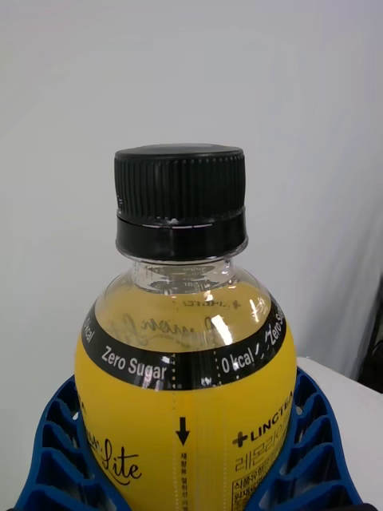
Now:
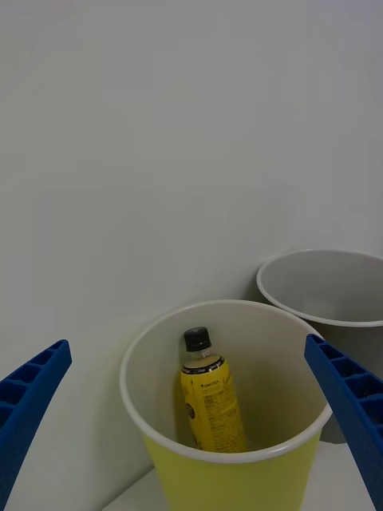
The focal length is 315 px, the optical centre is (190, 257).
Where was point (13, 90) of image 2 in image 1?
out of view
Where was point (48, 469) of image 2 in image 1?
out of view
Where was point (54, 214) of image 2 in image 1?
out of view
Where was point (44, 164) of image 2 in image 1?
out of view
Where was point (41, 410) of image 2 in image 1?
on the gripper
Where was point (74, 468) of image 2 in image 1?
out of view
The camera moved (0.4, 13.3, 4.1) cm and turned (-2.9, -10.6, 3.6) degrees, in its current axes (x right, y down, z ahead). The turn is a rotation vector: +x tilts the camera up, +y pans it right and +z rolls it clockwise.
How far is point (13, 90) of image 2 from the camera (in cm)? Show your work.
In image 1: out of view, so can't triangulate
Depth ~ 23.9 cm
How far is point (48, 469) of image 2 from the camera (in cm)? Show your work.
In image 1: out of view, so can't triangulate
Depth ~ 34.1 cm
